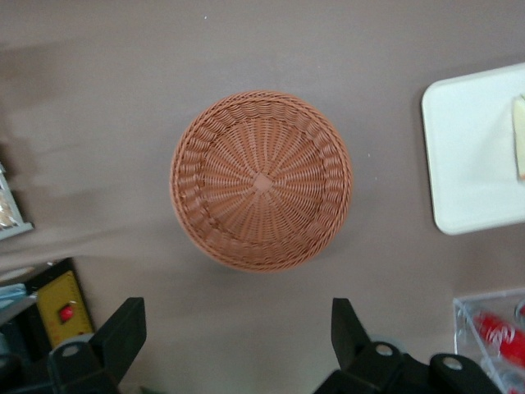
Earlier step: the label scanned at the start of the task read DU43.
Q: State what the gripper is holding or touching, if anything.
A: The gripper's fingers are open with nothing held between them.
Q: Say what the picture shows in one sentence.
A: The picture shows an overhead view of a woven basket on a grey surface, with a white tray, a clear container and other items around the edges and two black gripper fingers at the bottom.
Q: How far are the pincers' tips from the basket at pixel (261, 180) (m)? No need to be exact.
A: 0.40m
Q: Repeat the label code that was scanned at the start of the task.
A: The scanned label code was DU43.
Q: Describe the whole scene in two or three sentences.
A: A round, reddish-brown wicker basket sits empty on a plain grey surface, seen from above. A white tray with a pale item on it is at the right edge, and a clear container with red items is at the lower right. Black gripper fingers reach in from the bottom, with a black and yellow object at the lower left and another partly visible item at the left edge.
